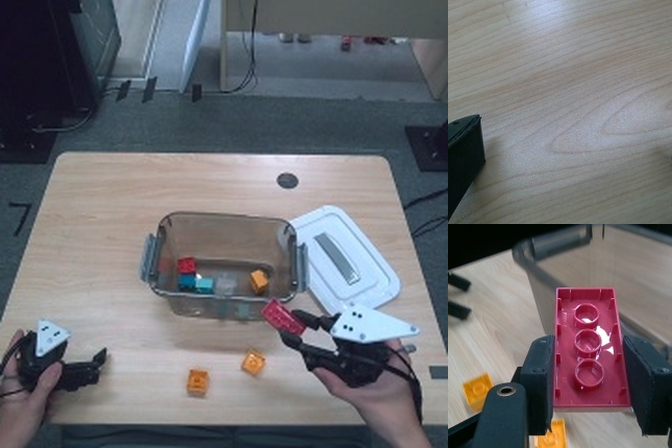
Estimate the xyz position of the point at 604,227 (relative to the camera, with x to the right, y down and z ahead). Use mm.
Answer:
(64, -153, 320)

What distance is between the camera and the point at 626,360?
0.289 ft

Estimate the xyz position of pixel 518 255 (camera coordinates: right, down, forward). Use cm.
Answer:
(-4.6, -8.9, 25.6)

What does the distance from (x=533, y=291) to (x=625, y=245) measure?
5.66 inches

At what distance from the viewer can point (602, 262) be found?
0.347m

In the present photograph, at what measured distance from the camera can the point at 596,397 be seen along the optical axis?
0.089 meters

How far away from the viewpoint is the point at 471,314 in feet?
1.314

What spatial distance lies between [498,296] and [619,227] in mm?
245

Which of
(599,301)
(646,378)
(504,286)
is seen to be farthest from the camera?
(504,286)

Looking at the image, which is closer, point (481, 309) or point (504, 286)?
point (481, 309)

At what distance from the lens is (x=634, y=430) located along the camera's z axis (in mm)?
229

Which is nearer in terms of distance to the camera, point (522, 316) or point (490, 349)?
point (490, 349)

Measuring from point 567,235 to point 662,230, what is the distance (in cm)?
132.6

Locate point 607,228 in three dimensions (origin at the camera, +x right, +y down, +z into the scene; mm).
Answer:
(68, -152, 320)

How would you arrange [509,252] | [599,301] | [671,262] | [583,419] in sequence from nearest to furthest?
1. [599,301]
2. [583,419]
3. [671,262]
4. [509,252]

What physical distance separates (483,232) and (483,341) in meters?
0.922

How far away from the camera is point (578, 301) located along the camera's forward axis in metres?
0.123

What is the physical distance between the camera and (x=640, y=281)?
0.317m

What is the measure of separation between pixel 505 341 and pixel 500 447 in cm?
30.6

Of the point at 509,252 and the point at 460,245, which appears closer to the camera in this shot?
the point at 509,252

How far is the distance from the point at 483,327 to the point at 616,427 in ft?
0.835

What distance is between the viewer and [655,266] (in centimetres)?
28.7

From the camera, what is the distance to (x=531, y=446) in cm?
22.6
